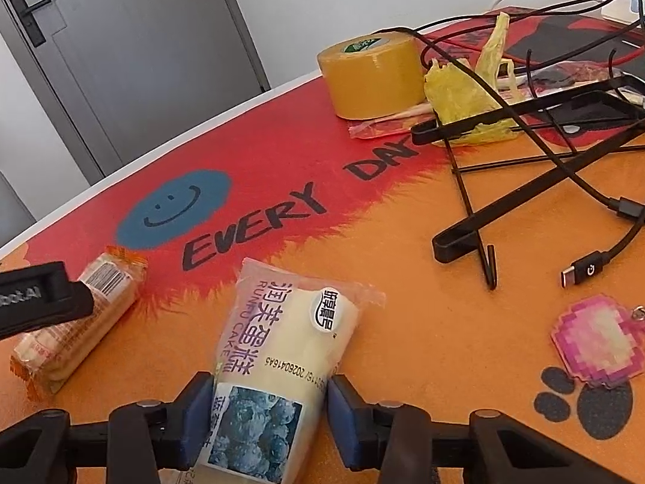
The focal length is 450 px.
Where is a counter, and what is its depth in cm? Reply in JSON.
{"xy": [437, 336], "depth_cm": 16.9}
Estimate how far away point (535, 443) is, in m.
0.073
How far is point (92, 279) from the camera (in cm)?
23.9
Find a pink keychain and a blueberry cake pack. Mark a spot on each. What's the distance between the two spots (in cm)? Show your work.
Pink keychain: at (600, 340), depth ≈ 13.5 cm
Blueberry cake pack: at (278, 361), depth ≈ 12.9 cm
Gap across the image ≈ 12.2 cm
Depth gap = 13.5 − 12.9 = 0.6 cm
Distance = √(gap across the image² + depth gap²) = √(12.2² + 0.6²) = 12.2 cm
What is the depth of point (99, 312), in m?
0.225
